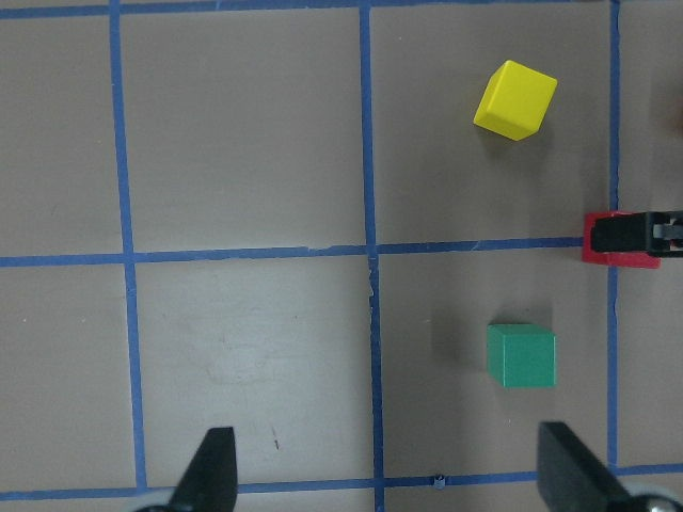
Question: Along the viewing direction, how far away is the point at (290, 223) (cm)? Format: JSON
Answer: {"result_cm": 48.2}

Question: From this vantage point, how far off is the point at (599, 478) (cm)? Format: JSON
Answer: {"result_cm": 11.2}

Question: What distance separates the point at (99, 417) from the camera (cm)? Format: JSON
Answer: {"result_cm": 49.5}

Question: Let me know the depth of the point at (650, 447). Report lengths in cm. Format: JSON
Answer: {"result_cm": 51.1}

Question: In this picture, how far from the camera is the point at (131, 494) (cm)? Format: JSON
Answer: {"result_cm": 50.0}

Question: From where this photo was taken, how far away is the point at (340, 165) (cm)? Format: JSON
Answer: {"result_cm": 47.7}

